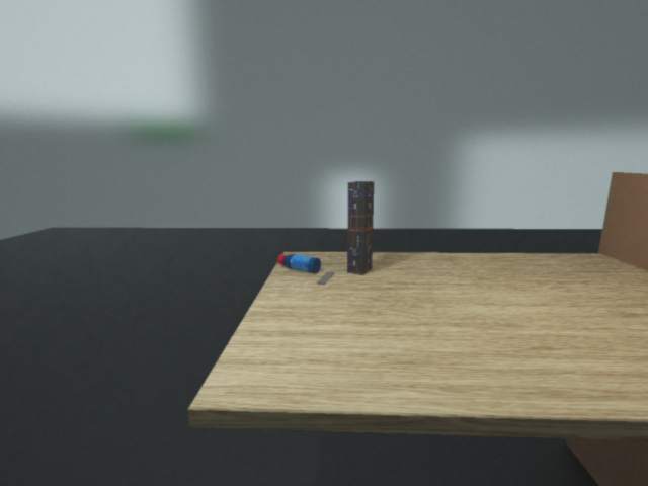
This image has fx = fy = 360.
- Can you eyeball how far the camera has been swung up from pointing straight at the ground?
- Approx. 77 degrees.
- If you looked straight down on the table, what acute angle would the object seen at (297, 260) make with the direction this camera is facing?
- Approx. 58 degrees.
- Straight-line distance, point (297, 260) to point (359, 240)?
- Approx. 181mm.
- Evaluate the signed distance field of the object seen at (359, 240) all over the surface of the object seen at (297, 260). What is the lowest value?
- Approx. 73mm.
